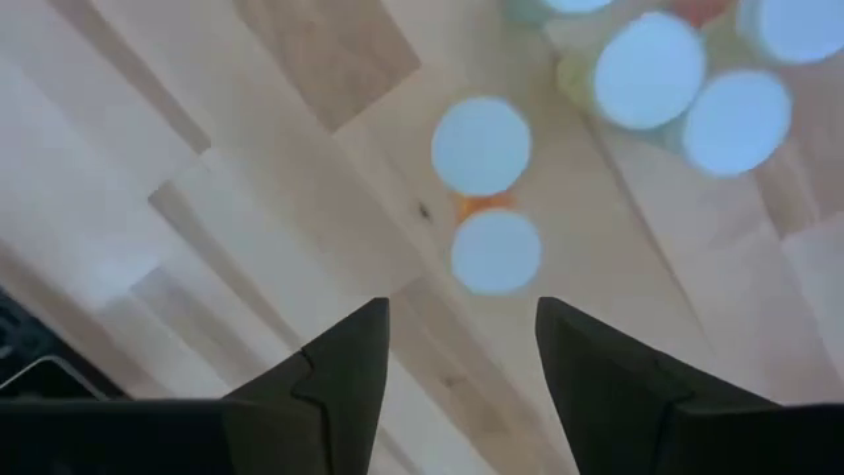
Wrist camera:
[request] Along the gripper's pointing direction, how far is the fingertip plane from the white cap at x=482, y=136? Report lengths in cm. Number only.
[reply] 1.9
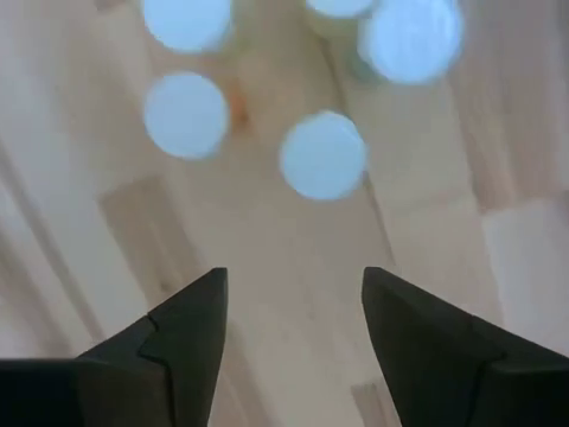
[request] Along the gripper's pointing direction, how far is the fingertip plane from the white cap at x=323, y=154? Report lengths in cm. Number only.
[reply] 2.2
